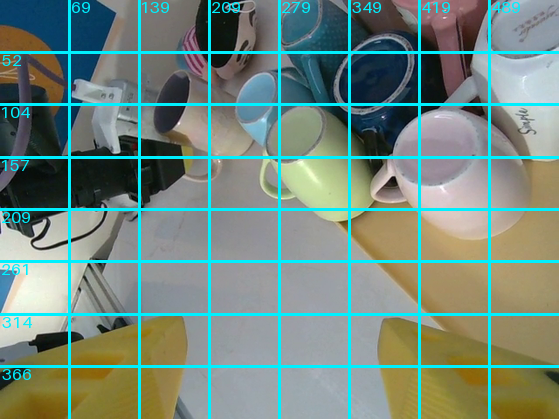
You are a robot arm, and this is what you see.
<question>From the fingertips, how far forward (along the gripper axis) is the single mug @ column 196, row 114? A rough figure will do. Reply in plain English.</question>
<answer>The single mug @ column 196, row 114: 35 centimetres.</answer>
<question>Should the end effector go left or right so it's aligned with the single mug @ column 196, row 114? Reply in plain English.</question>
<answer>Left, judging by the image.</answer>
